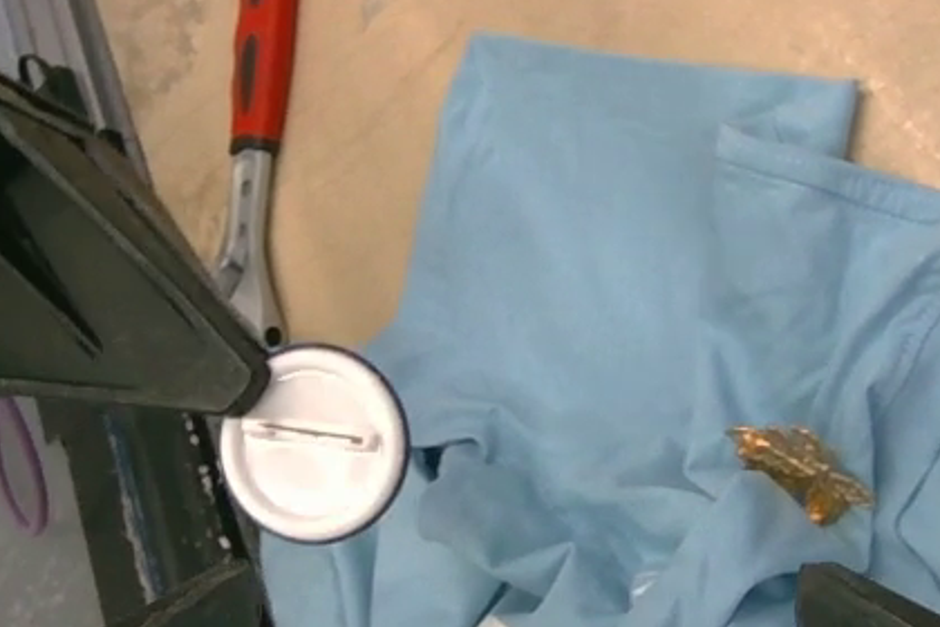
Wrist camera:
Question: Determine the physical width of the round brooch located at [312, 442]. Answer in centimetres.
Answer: Probably around 3.7 centimetres.

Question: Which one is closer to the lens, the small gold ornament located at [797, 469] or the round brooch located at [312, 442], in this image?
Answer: The round brooch is closest.

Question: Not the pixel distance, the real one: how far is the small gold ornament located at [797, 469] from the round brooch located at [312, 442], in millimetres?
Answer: Close to 137 millimetres.

